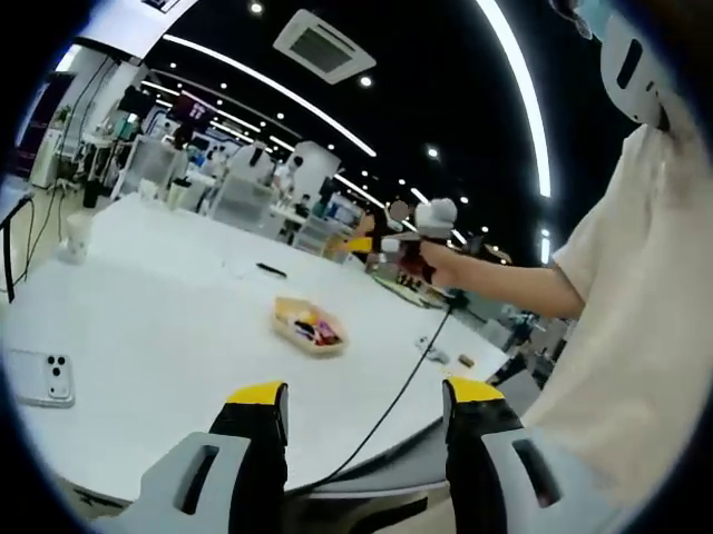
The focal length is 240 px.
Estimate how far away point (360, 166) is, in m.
5.22
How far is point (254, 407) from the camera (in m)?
0.08
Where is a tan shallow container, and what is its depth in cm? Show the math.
Position in the image: (285, 306)
Opposite edges: (274, 308), (344, 347)
Size in the image = √((344 − 274)² + (347 − 308)²) = 80 px
Real size ≈ 19.1 cm
Depth = focal length × real size / size in the image = 240 × 19.1 / 80 = 57.3 cm
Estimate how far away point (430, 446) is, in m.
0.34
